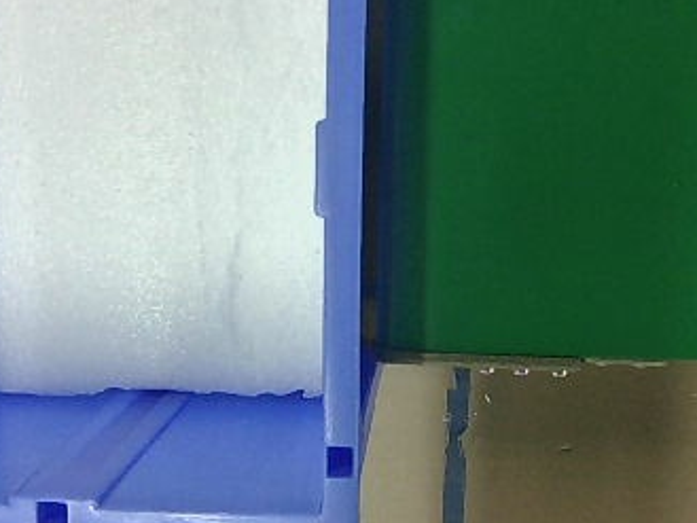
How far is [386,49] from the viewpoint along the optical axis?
0.355 meters

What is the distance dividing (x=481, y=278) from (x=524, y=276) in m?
0.016

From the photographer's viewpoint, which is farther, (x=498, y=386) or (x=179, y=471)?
(x=498, y=386)

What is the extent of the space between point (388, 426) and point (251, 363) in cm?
7.5

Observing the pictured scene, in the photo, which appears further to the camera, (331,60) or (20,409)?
(20,409)

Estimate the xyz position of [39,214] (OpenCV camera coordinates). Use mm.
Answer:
(-129, -20, 417)

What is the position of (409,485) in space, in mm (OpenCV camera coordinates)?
(29, 105, 456)

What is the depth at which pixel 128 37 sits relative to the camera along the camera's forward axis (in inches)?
15.93

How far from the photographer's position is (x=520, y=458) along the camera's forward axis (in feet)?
1.473

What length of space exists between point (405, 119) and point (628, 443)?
0.632 ft

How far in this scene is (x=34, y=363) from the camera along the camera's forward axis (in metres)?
0.428

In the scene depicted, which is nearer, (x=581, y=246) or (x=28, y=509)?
(x=28, y=509)

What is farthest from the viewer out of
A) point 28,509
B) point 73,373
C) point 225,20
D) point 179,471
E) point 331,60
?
point 73,373

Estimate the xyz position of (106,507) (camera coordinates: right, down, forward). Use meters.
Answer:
(-0.080, 0.082, 0.331)

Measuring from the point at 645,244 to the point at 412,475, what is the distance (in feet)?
0.536

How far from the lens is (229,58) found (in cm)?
40.3

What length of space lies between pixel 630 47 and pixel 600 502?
0.705 feet

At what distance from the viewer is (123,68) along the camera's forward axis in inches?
16.00

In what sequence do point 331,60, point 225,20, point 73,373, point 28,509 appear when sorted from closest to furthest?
point 331,60
point 28,509
point 225,20
point 73,373

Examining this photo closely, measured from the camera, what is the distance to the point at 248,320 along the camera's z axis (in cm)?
41.8

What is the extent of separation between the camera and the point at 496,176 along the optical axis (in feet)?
1.182

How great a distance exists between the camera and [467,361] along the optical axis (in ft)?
1.212

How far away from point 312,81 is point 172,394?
147mm
